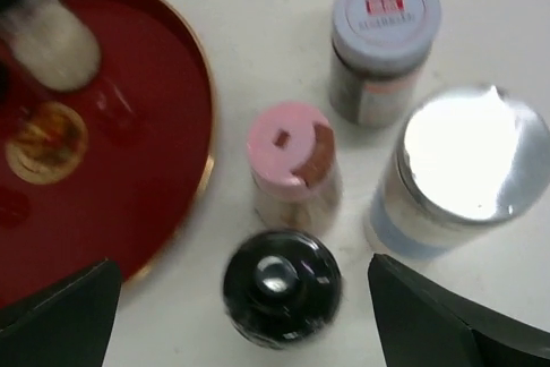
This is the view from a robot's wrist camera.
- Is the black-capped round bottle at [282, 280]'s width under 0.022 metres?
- No
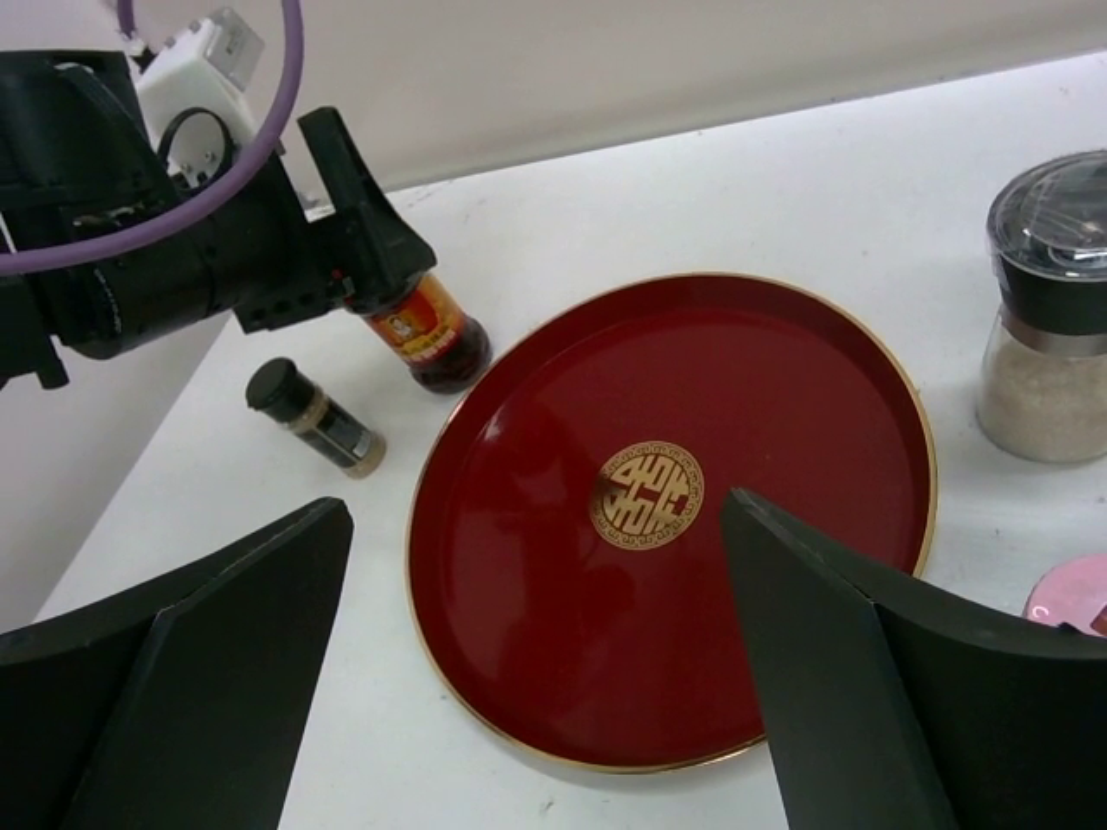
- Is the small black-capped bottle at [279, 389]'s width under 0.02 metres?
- No
